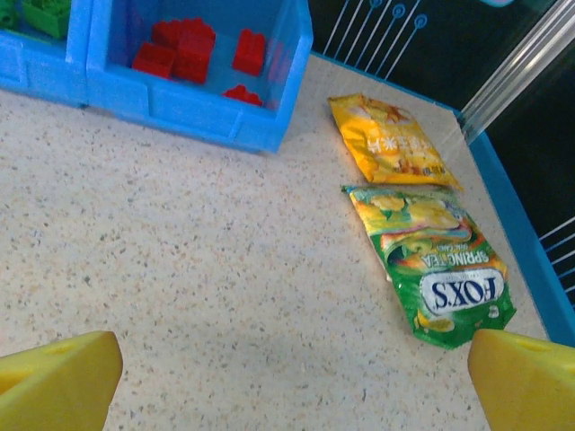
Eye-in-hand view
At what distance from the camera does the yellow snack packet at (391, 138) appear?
Roughly 39.3 cm from the viewpoint.
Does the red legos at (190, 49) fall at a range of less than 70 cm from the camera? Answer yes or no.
yes
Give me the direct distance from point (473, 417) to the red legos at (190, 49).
It's about 39.5 cm.
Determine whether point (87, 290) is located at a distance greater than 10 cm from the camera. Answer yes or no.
yes
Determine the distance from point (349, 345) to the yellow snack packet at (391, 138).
Roughly 24.0 cm.
